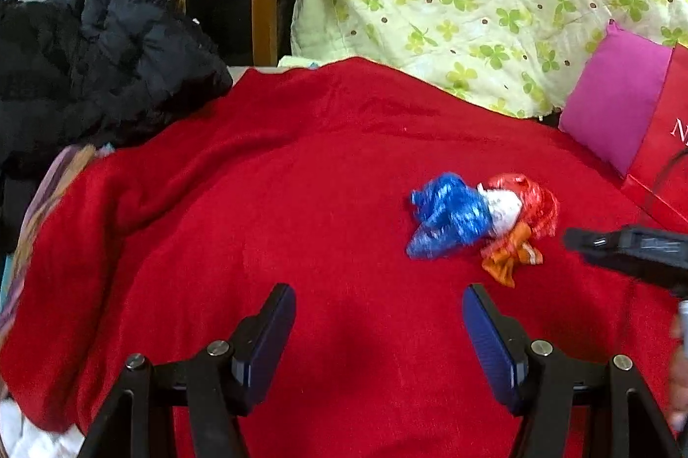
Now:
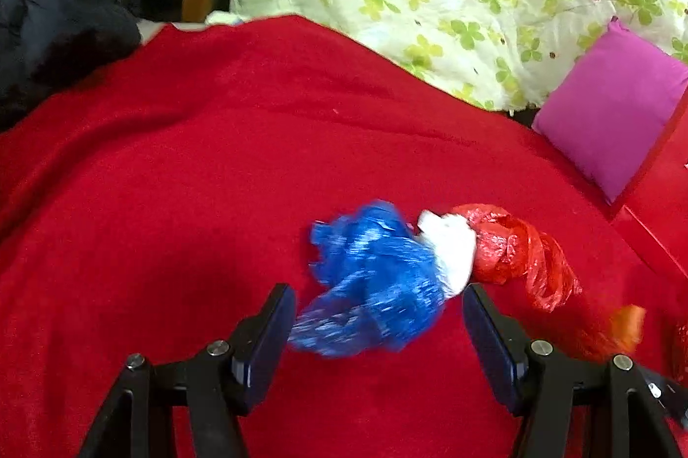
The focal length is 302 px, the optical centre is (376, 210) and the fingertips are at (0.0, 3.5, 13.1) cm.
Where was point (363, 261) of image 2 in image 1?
[445, 201]
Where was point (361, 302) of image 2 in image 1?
[447, 223]
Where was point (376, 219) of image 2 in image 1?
[449, 181]
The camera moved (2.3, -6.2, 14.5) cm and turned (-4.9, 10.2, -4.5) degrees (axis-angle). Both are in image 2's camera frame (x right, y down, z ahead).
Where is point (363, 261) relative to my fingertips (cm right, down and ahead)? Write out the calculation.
In image 1: (445, 201)
Lens distortion: small
Corrected for the turn = (445, 201) rotated by (4.9, -10.2, 4.5) degrees = (392, 179)
Parallax in y = 179 − 261 = -82 px
Pixels from centre = 179 − 210 = -31 px
Depth = (focal length × move down − pixels from centre × move ahead) / parallax = (302 × (-6.2) − (-31) × 14.5) / (-82) = (-1872.4 − (-449.5)) / (-82) = -1422.9 / (-82) = 17.4 cm
Right of the camera = (x − centre x) × depth / focal length = (363 − 376) × 17.4 / 302 = -0.7 cm
Down from the camera = (y − centre y) × depth / focal length = (261 − 210) × 17.4 / 302 = 2.9 cm
From the fingertips = (right, down, depth) − fingertips = (-0.7, 2.9, 17.4) − (0.0, 3.5, 13.1) = (-0.7, -0.6, 4.3) cm
Is that point where the fingertips would close? no
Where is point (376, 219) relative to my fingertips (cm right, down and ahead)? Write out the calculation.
In image 1: (449, 181)
Lens distortion: small
Corrected for the turn = (449, 181) rotated by (4.9, -10.2, 4.5) degrees = (397, 159)
Parallax in y = 159 − 219 = -60 px
Pixels from centre = 159 − 210 = -51 px
Depth = (focal length × move down − pixels from centre × move ahead) / parallax = (302 × (-6.2) − (-51) × 14.5) / (-60) = (-1872.4 − (-739.5)) / (-60) = -1132.9 / (-60) = 18.9 cm
Right of the camera = (x − centre x) × depth / focal length = (376 − 376) × 18.9 / 302 = 0.0 cm
Down from the camera = (y − centre y) × depth / focal length = (219 − 210) × 18.9 / 302 = 0.6 cm
From the fingertips = (right, down, depth) − fingertips = (0.0, 0.6, 18.9) − (0.0, 3.5, 13.1) = (0.0, -2.9, 5.8) cm
Is that point where the fingertips would close? no
